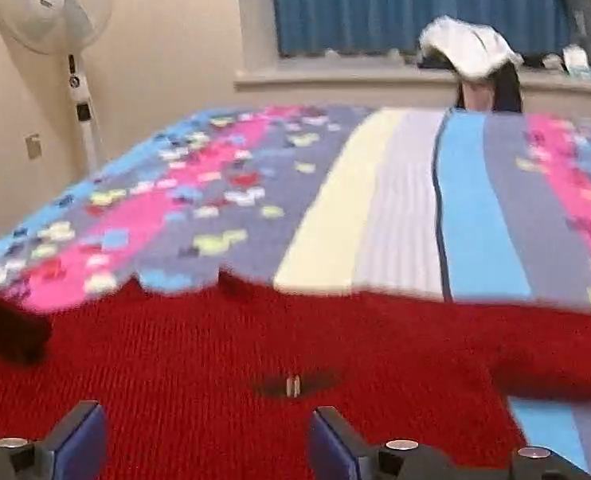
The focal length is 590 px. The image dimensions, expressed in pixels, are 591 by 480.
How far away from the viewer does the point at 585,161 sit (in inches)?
46.91

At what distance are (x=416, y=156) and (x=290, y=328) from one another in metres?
0.726

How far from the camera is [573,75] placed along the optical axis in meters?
2.056

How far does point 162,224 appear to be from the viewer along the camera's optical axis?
2.852 feet

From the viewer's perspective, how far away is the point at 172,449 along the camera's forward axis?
39.4 centimetres

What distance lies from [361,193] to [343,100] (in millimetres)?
1294

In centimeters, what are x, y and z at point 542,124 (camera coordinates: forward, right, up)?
(149.3, 66.9, 31.2)

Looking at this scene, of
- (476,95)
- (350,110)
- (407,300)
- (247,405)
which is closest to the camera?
(247,405)

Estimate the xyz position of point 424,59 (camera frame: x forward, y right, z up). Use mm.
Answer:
(2188, 505, 690)

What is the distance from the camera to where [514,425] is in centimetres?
38.2

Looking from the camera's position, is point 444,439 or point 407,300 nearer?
point 444,439

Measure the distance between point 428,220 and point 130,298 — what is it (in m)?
0.453

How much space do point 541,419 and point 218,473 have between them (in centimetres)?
24.9

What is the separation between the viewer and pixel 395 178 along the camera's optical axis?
3.414 feet

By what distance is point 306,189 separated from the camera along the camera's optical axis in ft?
3.272

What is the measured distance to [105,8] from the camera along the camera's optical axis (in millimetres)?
1905

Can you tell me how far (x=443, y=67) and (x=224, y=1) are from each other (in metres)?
0.845

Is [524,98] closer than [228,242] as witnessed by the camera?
No

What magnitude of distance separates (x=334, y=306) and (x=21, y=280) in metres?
0.400

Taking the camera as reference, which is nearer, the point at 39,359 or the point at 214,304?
the point at 39,359

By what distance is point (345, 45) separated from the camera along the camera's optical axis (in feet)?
8.835

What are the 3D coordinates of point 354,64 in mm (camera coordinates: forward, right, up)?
(2473, 262, 749)

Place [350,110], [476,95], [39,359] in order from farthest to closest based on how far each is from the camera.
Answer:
1. [476,95]
2. [350,110]
3. [39,359]
